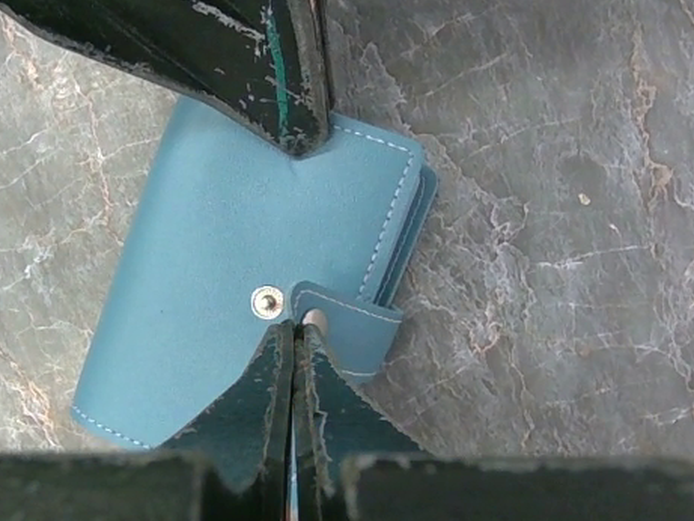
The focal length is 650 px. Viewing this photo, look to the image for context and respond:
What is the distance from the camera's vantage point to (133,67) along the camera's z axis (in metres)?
0.138

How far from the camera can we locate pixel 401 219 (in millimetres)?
168

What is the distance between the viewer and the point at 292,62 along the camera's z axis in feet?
0.467

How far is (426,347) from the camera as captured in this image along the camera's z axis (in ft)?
0.653

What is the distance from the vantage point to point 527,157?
0.195 meters

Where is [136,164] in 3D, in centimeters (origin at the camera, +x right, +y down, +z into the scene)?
(-6.6, -3.0, 19.8)

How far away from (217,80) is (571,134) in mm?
106

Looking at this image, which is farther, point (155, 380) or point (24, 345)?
point (24, 345)

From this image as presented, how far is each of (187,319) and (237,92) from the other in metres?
0.061

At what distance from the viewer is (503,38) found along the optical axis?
19.3cm

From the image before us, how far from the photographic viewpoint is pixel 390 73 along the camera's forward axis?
0.638 feet

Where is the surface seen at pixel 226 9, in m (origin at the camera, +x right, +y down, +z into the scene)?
(-0.025, -0.051, 0.132)

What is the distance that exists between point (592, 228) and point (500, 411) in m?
0.061

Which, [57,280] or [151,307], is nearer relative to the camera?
[151,307]

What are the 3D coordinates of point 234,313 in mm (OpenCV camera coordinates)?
(-30, 14, 169)

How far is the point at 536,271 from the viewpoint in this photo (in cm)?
19.7

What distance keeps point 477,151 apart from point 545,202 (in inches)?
0.98

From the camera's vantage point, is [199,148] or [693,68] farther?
[693,68]

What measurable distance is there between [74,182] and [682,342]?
0.190 m

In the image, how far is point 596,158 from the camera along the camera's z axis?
0.195 m
